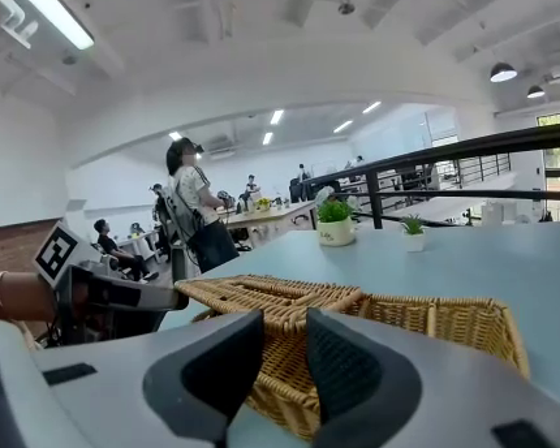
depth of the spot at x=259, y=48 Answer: 2.29 m.
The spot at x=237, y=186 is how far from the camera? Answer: 5.47 m.
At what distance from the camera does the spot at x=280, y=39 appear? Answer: 2.31 m.
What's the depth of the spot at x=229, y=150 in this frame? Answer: 5.28 m.
